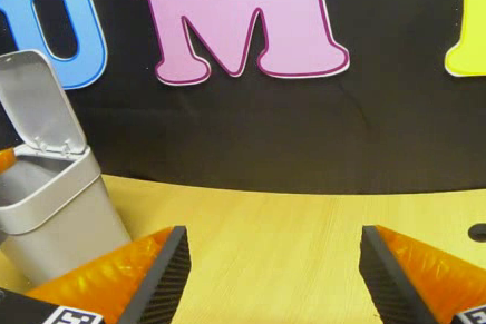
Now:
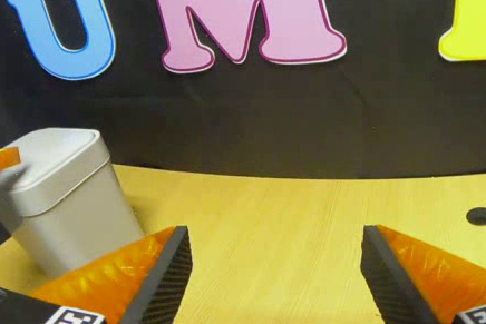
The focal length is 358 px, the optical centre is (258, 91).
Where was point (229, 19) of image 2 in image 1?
[226, 30]
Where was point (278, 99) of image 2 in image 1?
[276, 113]
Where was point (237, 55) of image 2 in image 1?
[235, 67]
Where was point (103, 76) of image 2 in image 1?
[94, 86]
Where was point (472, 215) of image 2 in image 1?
[473, 231]
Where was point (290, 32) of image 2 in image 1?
[290, 45]
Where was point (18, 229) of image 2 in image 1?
[5, 244]
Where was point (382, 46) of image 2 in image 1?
[386, 60]
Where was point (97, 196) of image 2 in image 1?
[88, 213]
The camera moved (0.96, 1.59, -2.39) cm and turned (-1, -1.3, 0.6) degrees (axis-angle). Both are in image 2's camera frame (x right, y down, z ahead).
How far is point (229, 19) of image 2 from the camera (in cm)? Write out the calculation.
In image 1: (226, 30)
Lens distortion: too large to triangulate
Estimated depth ≈ 57.9 cm
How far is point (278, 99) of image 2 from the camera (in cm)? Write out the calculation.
In image 1: (276, 113)
Lens distortion: small
Without the rotation = (276, 113) rotated by (1, 1.3, -0.6) degrees = (284, 107)
Shift in y = 107 - 99 = 8 px, too small to triangulate
Estimated depth ≈ 62.8 cm
